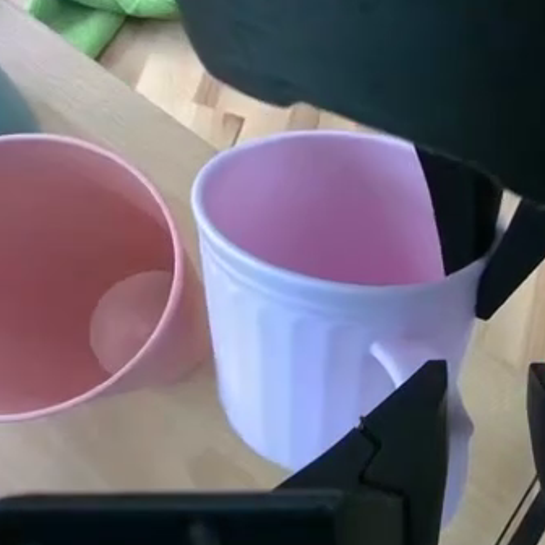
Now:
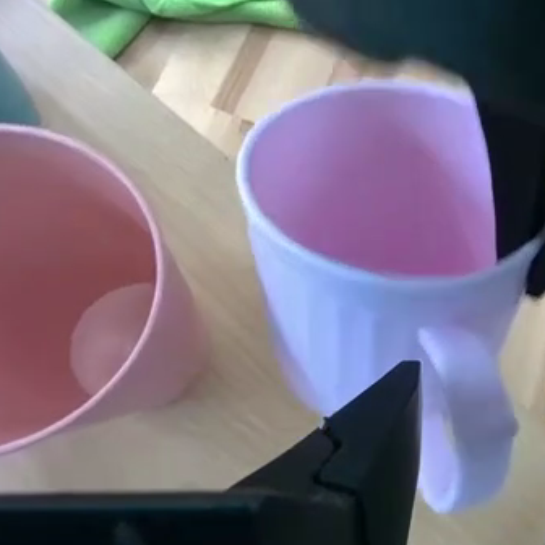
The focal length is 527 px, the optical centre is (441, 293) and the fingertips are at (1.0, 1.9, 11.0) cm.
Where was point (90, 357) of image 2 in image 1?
[107, 339]
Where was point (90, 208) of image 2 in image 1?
[103, 201]
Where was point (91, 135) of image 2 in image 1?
[85, 131]
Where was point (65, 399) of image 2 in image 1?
[86, 374]
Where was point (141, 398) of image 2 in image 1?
[155, 377]
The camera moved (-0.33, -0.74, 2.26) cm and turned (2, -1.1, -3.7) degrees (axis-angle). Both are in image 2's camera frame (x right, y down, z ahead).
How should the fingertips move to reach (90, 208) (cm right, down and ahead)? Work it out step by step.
In image 1: (103, 201)
Lens distortion: small
Corrected for the turn = (103, 201) rotated by (-2, 1.1, 3.7) degrees = (125, 200)
Shift in x = 125 − 90 = 35 px
Pixels from centre = 125 − 441 = -316 px
Depth = (focal length × move right − pixels from centre × move ahead) / shift = (527 × (-0.33) − (-316) × 2.26) / 35 = (-173.91 − (-714.16)) / 35 = 540.25 / 35 = 15.4 cm
Right of the camera = (x − centre x) × depth / focal length = (90 − 441) × 15.4 / 527 = -10.3 cm
Down from the camera = (y − centre y) × depth / focal length = (208 − 293) × 15.4 / 527 = -2.5 cm
From the fingertips = (right, down, depth) − fingertips = (-10.3, -2.5, 15.4) − (1.0, 1.9, 11.0) = (-11.3, -4.4, 4.4) cm
Between the fingers? no
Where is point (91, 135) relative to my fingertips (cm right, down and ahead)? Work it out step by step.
In image 1: (85, 131)
Lens distortion: small
Corrected for the turn = (85, 131) rotated by (-2, 1.1, 3.7) degrees = (114, 131)
Shift in x = 114 − 91 = 23 px
Pixels from centre = 114 − 441 = -327 px
Depth = (focal length × move right − pixels from centre × move ahead) / shift = (527 × (-0.33) − (-327) × 2.26) / 23 = (-173.91 − (-739.02)) / 23 = 565.11 / 23 = 24.6 cm
Right of the camera ≈ -16.5 cm
Down from the camera ≈ -7.5 cm
From the fingertips = (right, down, depth) − fingertips = (-16.5, -7.5, 24.6) − (1.0, 1.9, 11.0) = (-17.5, -9.4, 13.6) cm
Between the fingers? no
